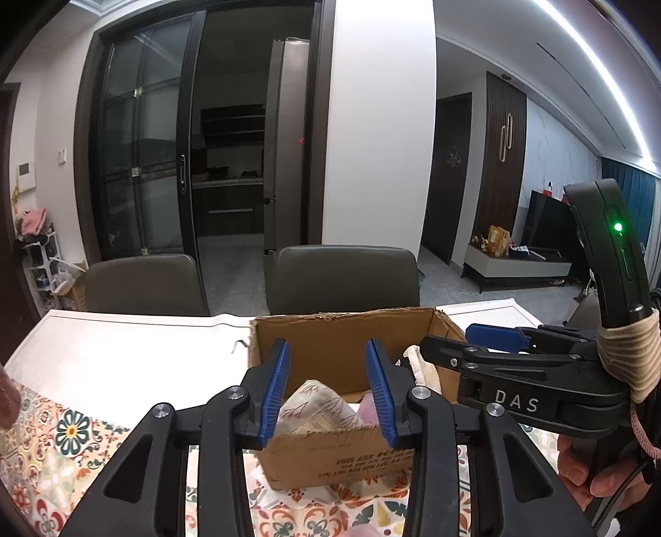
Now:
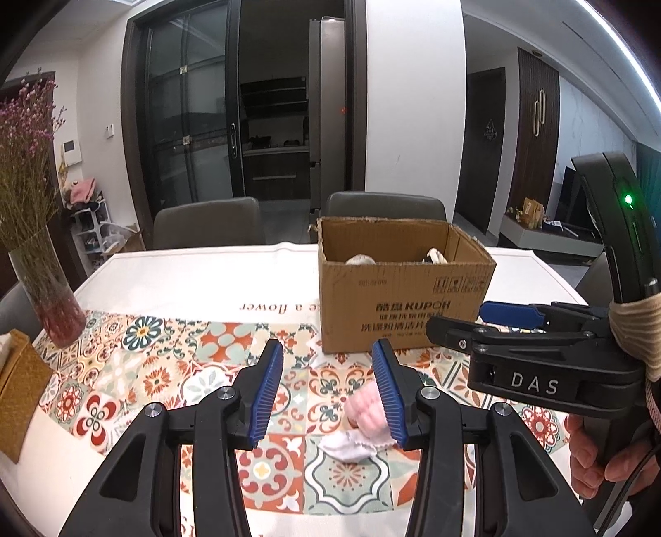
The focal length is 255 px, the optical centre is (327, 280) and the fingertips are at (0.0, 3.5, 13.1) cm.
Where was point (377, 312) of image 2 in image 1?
[338, 464]
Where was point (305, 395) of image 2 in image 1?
out of view
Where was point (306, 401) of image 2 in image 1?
out of view
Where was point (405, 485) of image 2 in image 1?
out of view
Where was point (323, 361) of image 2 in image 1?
[274, 499]
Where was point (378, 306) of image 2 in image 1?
[339, 461]
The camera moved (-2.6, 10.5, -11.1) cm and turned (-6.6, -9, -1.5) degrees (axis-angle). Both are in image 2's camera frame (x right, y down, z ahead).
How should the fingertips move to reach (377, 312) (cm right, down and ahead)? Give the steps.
In image 1: (338, 464)
Lens distortion: too large to triangulate
Estimated depth: about 31.1 cm
Right of the camera = (x - centre x) * depth / focal length = (377 - 327) * 31.1 / 255 = 6.1 cm
Down from the camera = (y - centre y) * depth / focal length = (312 - 280) * 31.1 / 255 = 3.9 cm
Offset = (right, down, depth) - fingertips = (6.1, 3.9, 31.1) - (0.0, 3.5, 13.1) = (6.1, 0.4, 18.0) cm
Would closing now pinch that exact spot? no
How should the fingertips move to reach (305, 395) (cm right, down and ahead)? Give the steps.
In image 1: out of view, so can't triangulate
Estimated depth: about 29.9 cm
Right of the camera: about -2.8 cm
Down from the camera: about 14.6 cm
Offset = (right, down, depth) - fingertips = (-2.8, 14.6, 29.9) - (0.0, 3.5, 13.1) = (-2.8, 11.1, 16.8) cm
Would closing now pinch that exact spot? no
